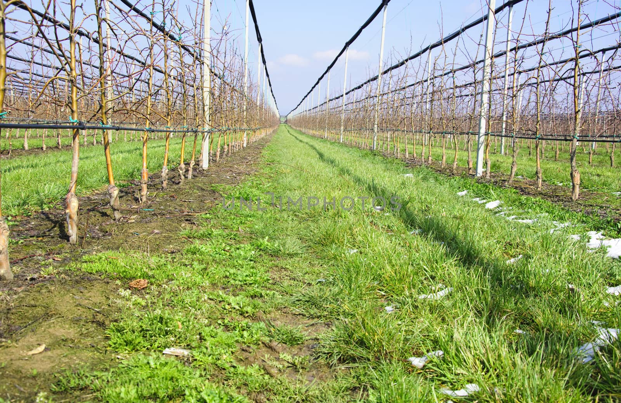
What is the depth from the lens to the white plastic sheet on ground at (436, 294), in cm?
254.1
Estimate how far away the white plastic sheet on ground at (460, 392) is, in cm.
165.7
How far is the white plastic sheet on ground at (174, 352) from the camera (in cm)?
193.4
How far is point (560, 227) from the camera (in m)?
4.312
